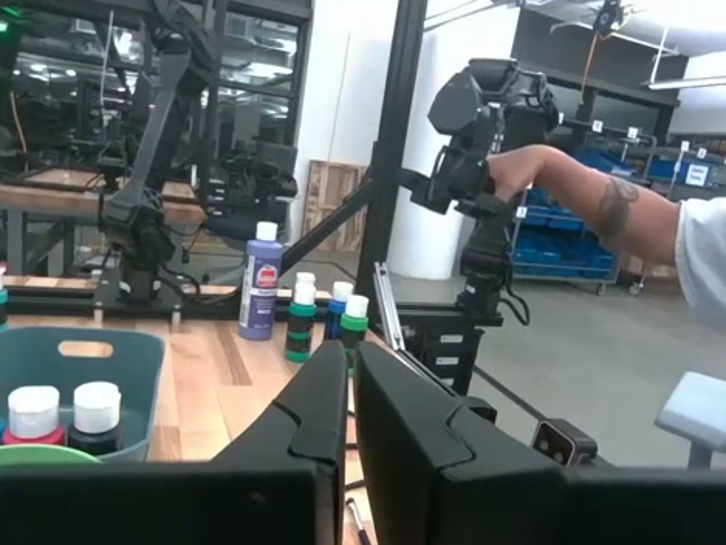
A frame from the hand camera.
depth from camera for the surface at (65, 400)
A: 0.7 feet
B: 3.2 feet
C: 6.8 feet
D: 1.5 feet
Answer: D: 1.5 feet
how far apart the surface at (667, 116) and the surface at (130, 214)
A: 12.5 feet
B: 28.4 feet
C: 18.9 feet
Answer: C: 18.9 feet
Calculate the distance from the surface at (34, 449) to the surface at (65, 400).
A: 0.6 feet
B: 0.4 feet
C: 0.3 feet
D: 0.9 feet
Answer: D: 0.9 feet
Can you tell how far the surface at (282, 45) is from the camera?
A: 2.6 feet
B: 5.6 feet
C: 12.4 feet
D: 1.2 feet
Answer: C: 12.4 feet
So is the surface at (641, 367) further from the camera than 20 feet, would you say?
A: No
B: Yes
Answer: A: No
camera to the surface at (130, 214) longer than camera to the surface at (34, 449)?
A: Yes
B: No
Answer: A: Yes
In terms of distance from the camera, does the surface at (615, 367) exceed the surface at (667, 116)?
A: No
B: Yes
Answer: A: No
